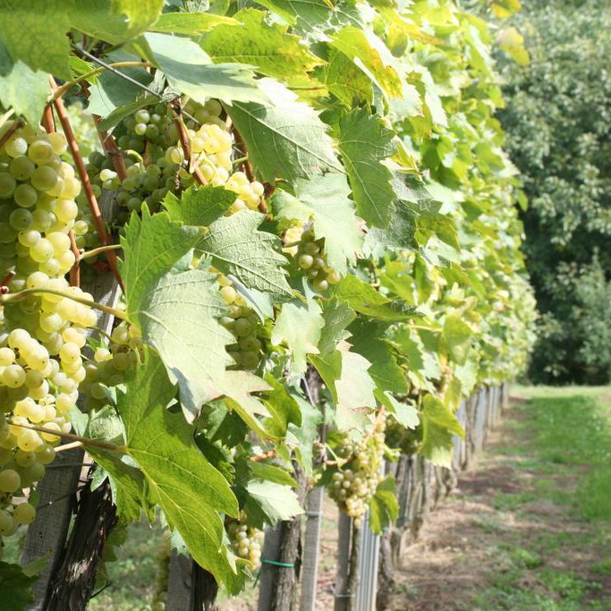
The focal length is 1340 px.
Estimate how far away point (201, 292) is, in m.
0.795
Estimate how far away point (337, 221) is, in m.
0.963
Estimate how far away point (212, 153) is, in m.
0.920
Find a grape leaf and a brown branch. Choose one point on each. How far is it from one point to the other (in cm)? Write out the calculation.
Grape leaf: pixel (178, 468), depth ≈ 81.3 cm
Brown branch: pixel (85, 183), depth ≈ 87.4 cm
Difference in the image plane ≈ 18.9 cm
Depth difference = 87.4 − 81.3 = 6.1 cm
Straight-line distance = √(difference in the image plane² + depth difference²) = √(18.9² + 6.1²) = 19.9 cm
